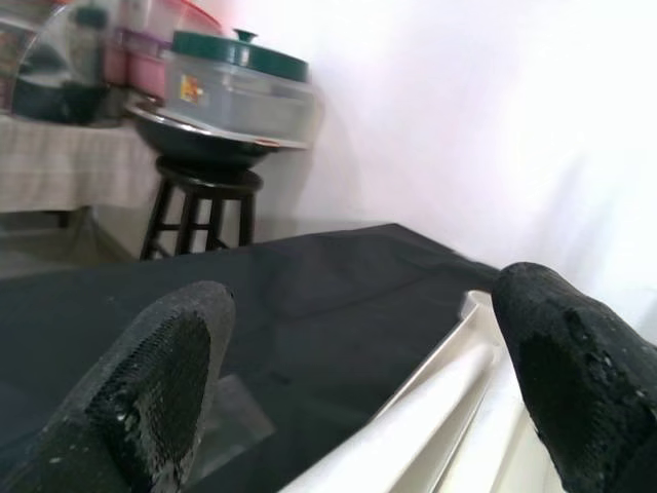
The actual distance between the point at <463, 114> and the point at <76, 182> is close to 90 cm.
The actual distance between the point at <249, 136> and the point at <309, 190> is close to 23 cm.
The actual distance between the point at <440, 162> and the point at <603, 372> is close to 81 cm.
